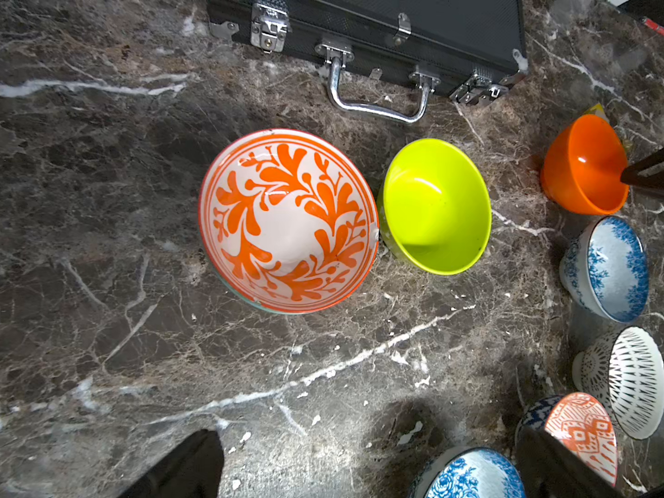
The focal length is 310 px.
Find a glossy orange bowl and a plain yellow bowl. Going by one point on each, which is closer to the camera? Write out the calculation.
Glossy orange bowl: at (584, 164), depth: about 39.6 cm
Plain yellow bowl: at (434, 202), depth: about 30.7 cm
Comparison: 30.7 < 39.6
Answer: plain yellow bowl
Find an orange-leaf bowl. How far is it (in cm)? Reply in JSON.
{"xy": [286, 200], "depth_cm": 23.9}
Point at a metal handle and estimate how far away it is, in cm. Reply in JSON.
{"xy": [338, 54], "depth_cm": 27.1}
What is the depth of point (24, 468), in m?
0.185
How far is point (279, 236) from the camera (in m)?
0.235
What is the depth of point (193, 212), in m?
0.236
